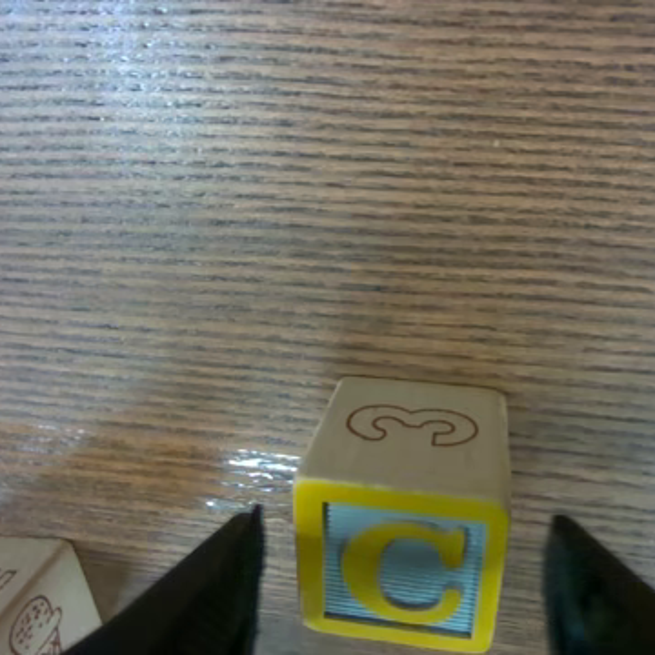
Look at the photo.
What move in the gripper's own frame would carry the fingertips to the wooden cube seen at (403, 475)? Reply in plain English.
Seen from the gripper's frame, the fingertips reach the wooden cube seen at (403, 475) by moving 0.0 cm right, 1.9 cm up and 0.7 cm back.
